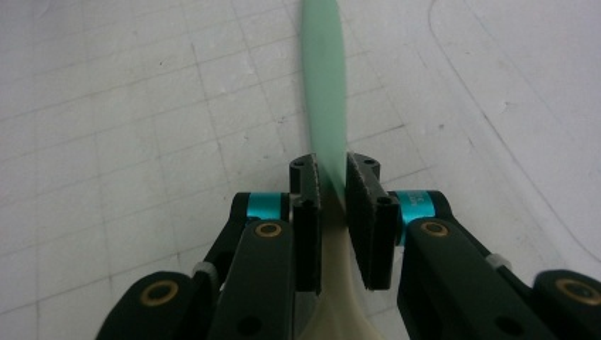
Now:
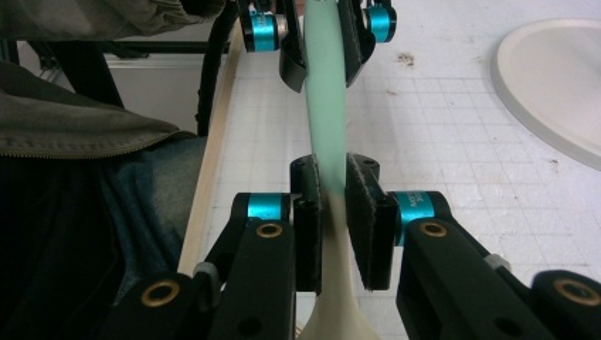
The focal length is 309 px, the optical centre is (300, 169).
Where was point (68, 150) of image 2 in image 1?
out of view
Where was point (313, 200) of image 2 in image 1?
on the gripper
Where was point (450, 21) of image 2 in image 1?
out of view
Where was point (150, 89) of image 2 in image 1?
out of view
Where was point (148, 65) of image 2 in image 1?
out of view
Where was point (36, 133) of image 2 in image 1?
out of view
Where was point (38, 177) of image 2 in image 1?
out of view
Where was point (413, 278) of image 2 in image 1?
on the gripper
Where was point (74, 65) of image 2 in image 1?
out of view
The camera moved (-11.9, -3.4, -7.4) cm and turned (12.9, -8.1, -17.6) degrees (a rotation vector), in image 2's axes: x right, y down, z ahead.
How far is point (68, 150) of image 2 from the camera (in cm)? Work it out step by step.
Match in image 1: out of view, so can't triangulate
Depth ≈ 29.6 cm
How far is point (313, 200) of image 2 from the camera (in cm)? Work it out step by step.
Match in image 1: it moves with the camera, so can't triangulate
Depth ≈ 7.8 cm
